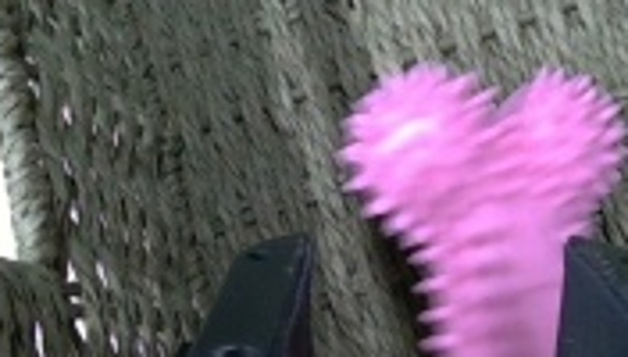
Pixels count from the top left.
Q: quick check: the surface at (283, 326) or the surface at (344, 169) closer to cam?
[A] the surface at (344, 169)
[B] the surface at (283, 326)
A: B
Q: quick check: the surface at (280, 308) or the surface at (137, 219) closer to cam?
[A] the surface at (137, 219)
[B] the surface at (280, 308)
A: B
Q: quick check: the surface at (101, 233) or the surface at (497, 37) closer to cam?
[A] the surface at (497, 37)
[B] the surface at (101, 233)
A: B
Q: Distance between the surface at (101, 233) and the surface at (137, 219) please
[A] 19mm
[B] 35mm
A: A
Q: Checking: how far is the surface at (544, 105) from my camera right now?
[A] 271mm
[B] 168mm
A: B
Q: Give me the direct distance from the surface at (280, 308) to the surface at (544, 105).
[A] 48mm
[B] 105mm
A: B
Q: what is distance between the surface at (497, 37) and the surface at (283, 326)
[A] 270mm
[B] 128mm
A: B
